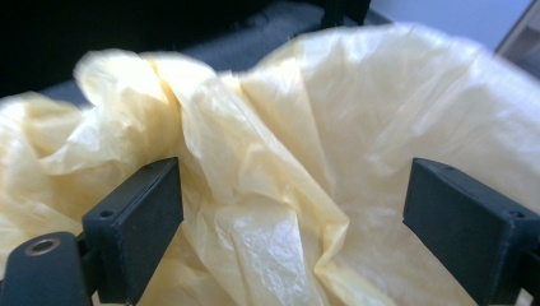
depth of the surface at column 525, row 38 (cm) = 122.8
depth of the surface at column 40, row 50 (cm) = 97.3
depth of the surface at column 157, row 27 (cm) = 120.1
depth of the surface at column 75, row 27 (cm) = 99.5
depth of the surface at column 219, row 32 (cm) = 142.7
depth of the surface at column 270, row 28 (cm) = 150.8
